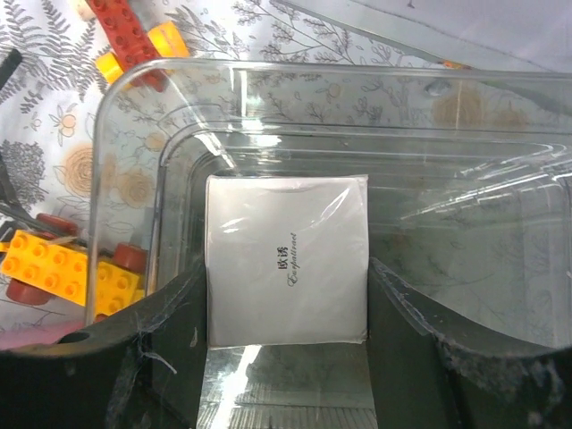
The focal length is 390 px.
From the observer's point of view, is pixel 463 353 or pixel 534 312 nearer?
pixel 463 353

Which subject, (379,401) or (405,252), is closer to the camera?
(379,401)

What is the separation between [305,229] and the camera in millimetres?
129

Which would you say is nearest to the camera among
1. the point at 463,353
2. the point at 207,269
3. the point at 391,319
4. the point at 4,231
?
the point at 463,353

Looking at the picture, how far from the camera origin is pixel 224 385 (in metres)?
0.278

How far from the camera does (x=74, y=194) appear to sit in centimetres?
29.5

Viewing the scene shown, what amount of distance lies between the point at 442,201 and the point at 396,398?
0.226 m

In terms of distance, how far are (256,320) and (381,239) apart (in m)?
0.184

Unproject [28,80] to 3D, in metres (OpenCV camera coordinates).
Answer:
(-0.202, -0.105, 0.303)

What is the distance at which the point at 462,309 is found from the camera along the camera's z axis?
0.945 ft

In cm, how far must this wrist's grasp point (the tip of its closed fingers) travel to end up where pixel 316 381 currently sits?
16.4

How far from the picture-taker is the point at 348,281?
0.127 meters

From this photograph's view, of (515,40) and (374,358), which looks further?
(515,40)

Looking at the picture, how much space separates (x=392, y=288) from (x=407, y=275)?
7.69 inches

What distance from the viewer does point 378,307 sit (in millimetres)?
112

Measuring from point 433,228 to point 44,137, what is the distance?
308mm

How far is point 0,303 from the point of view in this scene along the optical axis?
286 mm

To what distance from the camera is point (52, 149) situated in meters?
0.298

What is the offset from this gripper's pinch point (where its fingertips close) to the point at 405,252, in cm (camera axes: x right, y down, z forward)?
(9.0, 0.9, 14.1)

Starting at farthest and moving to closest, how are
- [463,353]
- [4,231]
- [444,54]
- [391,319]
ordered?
1. [444,54]
2. [4,231]
3. [391,319]
4. [463,353]

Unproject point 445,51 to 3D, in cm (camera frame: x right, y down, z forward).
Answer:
(12.6, -12.9, 30.3)

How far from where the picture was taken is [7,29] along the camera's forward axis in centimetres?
30.7

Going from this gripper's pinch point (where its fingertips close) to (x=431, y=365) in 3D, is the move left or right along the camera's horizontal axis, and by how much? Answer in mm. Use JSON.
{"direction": "right", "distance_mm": 26}

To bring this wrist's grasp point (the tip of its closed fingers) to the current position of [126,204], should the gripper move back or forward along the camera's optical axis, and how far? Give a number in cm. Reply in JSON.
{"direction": "forward", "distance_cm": 14.4}

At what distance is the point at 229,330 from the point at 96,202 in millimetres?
63

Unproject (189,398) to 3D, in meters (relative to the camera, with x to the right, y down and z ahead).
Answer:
(-0.026, 0.050, 0.105)
